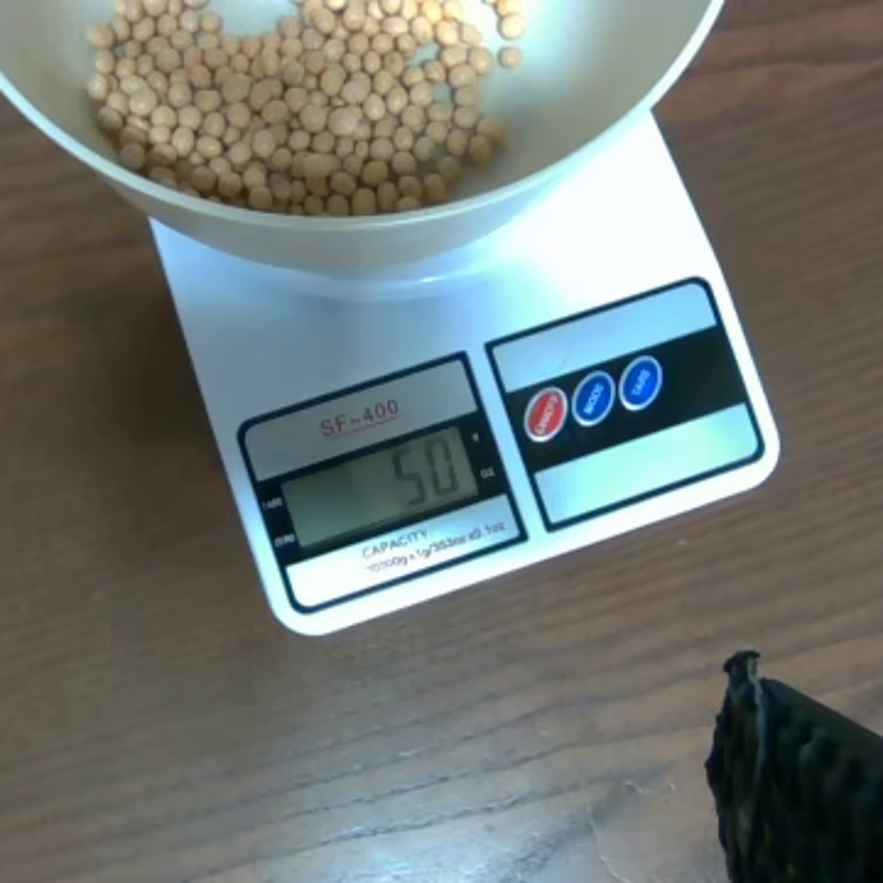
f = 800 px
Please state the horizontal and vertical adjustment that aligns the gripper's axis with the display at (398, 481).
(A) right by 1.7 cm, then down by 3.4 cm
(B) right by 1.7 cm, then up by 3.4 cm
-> A
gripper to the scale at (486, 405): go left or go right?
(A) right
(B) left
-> A
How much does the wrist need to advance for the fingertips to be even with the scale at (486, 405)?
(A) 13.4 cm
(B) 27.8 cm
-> A
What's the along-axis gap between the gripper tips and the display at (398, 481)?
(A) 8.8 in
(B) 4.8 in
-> B
